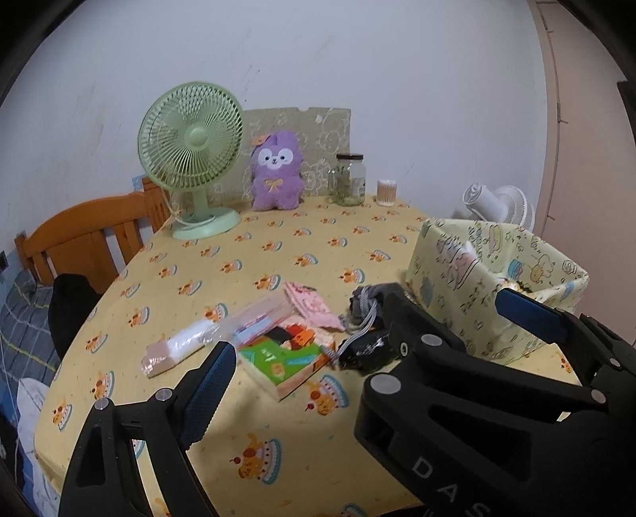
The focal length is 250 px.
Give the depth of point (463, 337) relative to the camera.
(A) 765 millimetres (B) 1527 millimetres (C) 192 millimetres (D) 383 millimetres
(C) 192 millimetres
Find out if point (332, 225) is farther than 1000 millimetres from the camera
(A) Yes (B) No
(B) No
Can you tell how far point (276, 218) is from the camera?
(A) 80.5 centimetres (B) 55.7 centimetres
(B) 55.7 centimetres
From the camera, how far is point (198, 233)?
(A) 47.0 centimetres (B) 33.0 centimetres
(A) 47.0 centimetres
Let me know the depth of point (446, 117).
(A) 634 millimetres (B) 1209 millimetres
(A) 634 millimetres
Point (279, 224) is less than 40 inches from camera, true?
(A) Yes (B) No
(A) Yes
